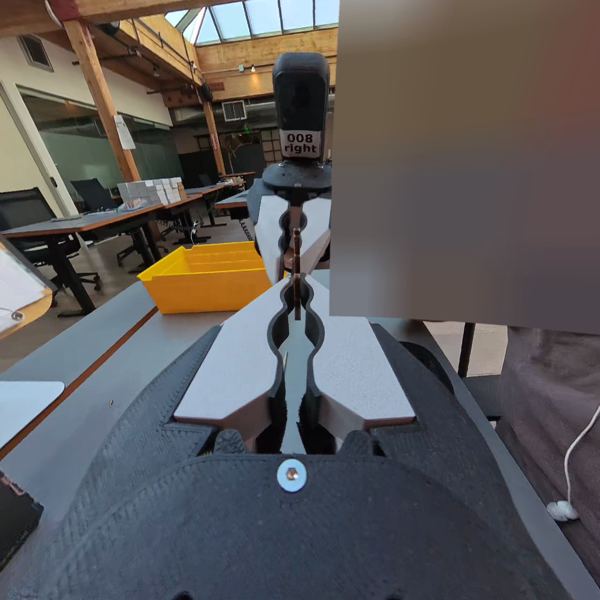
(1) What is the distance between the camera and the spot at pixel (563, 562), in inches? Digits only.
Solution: 7.5
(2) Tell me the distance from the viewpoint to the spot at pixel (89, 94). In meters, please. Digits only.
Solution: 4.824
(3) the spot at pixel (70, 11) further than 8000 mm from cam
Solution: no
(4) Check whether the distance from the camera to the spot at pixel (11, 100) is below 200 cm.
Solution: no
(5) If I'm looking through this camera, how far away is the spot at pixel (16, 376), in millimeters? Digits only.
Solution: 432
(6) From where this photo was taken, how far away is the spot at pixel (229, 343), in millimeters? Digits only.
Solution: 88
